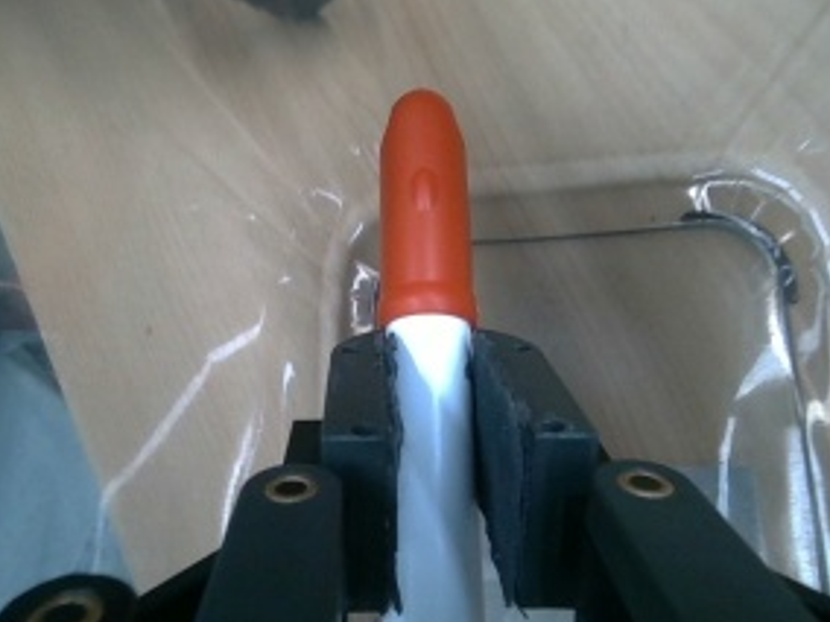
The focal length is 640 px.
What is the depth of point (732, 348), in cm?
15.5
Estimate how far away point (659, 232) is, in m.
0.162
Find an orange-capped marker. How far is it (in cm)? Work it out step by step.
Position in the image: (425, 202)
Edge pixels: (381, 208), (466, 208)
Size in the image = 466 - 381 = 85 px
Actual size ~ 1.6 cm
Distance = focal length * actual size / size in the image = 640 * 1.6 / 85 = 12.0 cm
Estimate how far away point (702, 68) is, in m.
0.167
